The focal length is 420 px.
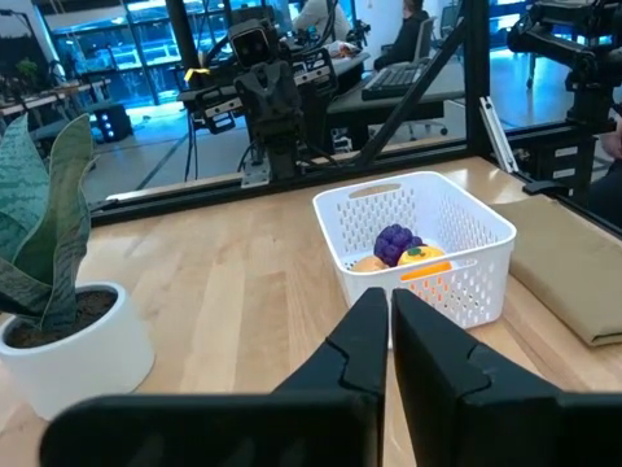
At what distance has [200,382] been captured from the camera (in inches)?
14.49

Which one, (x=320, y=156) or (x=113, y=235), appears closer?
(x=113, y=235)

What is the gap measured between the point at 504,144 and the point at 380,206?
0.33m

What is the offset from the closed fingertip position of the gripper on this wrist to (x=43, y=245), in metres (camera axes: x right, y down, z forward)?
(-0.211, -0.011, 0.209)

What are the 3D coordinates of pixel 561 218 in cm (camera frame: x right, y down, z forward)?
(29.3, -1.8, 46.3)

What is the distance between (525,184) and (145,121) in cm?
439.0

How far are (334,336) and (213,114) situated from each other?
1.754ft

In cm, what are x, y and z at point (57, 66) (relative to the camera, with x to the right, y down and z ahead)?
(-225.2, -149.0, 398.5)

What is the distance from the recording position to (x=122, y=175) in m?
3.49

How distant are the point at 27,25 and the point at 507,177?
177.79 inches

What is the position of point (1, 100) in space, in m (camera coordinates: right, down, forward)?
(-2.465, -1.065, 3.616)

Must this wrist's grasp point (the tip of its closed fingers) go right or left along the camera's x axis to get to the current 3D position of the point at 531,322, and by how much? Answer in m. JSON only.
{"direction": "right", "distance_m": 0.169}

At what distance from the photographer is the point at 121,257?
2.067 ft

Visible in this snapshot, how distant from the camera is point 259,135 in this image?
720 millimetres

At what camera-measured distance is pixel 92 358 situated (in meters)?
0.34

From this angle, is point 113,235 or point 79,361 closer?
point 79,361

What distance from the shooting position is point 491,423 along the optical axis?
1.87 inches

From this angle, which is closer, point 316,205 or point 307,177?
point 316,205

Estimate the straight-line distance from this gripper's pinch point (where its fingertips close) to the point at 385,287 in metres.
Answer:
0.21

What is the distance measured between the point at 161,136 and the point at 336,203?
4.28 meters

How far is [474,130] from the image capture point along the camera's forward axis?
2.379 ft

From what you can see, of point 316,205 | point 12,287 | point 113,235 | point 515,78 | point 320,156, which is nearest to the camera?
point 12,287

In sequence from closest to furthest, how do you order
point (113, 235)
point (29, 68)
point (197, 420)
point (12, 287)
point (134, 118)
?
point (197, 420) < point (12, 287) < point (113, 235) < point (29, 68) < point (134, 118)

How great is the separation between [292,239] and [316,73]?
0.737 feet

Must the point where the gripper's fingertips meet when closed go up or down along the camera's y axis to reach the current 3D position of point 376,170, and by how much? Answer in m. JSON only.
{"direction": "up", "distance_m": 0.133}

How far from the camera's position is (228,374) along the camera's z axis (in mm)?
369

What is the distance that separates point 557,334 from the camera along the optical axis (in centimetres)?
32.4
